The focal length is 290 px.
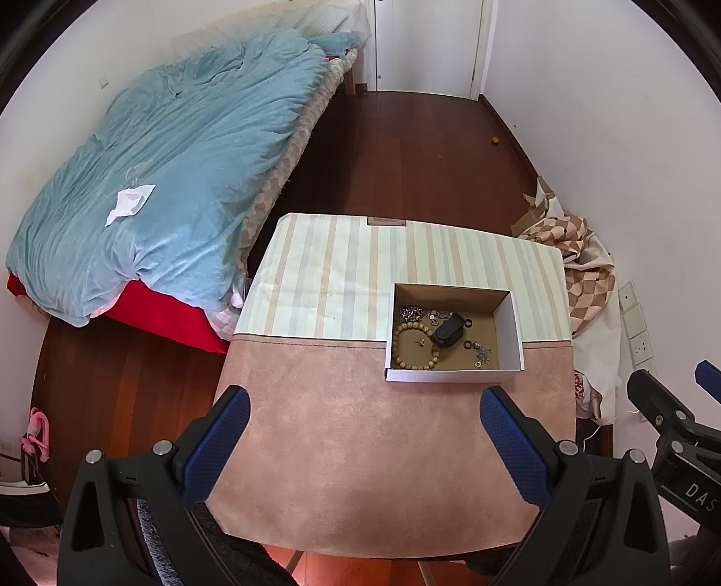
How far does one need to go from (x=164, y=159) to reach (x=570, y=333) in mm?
963

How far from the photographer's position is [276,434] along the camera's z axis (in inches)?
13.81

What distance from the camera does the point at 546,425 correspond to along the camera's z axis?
1.086 feet

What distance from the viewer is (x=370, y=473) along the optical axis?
1.056 ft

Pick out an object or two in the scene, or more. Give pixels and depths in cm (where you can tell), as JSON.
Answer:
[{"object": "wooden bead bracelet", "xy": [415, 345]}, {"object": "open cardboard box", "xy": [511, 315], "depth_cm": 36.3}, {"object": "blue duvet", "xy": [167, 175], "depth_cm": 41.6}]

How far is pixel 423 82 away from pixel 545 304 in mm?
2272

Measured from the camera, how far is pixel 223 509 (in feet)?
0.939

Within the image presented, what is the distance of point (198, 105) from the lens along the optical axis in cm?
77.0

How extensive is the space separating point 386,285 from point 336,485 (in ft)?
1.042

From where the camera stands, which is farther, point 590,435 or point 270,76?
point 270,76

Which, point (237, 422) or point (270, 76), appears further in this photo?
point (270, 76)

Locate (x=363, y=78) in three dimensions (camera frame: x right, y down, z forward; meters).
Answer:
(0.022, -1.778, 1.861)

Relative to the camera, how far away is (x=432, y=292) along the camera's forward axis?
0.394 m

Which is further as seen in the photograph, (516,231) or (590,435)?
(516,231)

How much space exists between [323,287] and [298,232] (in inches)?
5.50

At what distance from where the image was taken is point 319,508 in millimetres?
297

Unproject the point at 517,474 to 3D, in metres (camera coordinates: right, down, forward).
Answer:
(0.053, 0.061, 0.070)

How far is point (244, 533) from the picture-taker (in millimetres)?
269
